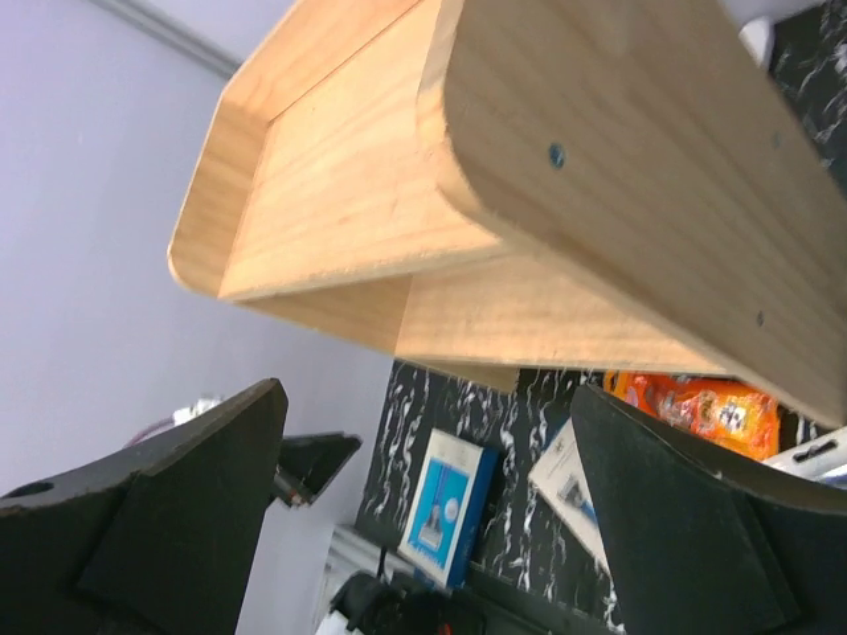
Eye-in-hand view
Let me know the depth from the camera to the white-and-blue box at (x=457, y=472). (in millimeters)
Maybe 732 millimeters.
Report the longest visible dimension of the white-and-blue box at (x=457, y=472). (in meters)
Around 0.194 meters long.
